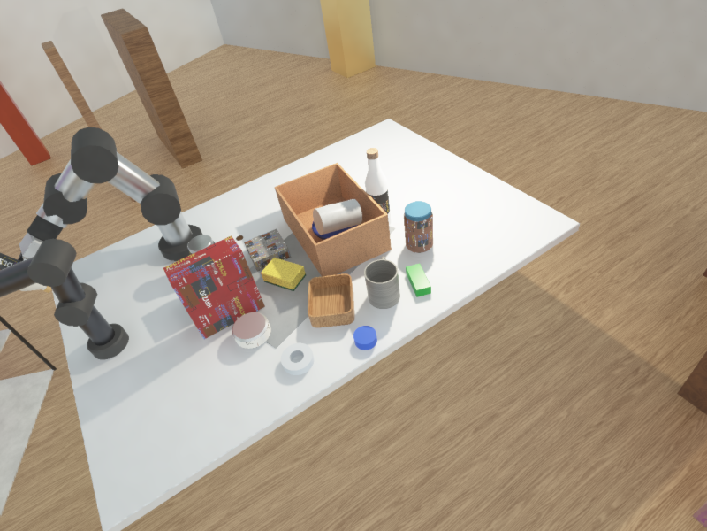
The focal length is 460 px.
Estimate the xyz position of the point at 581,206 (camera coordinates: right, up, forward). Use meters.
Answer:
(1.116, 0.288, 2.242)

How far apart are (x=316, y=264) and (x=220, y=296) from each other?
258mm

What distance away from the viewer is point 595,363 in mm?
1642

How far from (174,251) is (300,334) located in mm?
485

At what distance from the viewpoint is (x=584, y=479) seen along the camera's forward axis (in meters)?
1.378

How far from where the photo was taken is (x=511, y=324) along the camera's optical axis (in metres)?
1.808

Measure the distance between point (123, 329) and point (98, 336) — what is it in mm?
61

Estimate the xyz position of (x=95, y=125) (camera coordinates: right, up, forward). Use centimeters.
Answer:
(-139.9, 75.8, 247.5)

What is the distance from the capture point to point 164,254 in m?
1.301

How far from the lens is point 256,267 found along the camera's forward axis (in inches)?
48.11

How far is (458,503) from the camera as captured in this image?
1378 mm

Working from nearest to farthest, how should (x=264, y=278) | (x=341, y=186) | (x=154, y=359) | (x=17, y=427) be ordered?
(x=154, y=359) < (x=264, y=278) < (x=341, y=186) < (x=17, y=427)

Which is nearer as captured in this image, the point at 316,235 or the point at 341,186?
the point at 316,235

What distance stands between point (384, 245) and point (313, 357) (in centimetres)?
36.6

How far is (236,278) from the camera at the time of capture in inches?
40.86

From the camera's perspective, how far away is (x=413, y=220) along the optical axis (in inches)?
44.35

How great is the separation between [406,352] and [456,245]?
2.300 feet

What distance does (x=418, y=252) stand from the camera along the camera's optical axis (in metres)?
1.194

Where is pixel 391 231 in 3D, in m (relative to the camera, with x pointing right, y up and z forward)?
(0.105, 0.095, 1.275)

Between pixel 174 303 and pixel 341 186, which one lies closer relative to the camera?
pixel 174 303

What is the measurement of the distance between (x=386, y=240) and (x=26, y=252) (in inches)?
35.54

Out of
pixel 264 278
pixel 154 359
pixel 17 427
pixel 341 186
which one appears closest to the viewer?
pixel 154 359
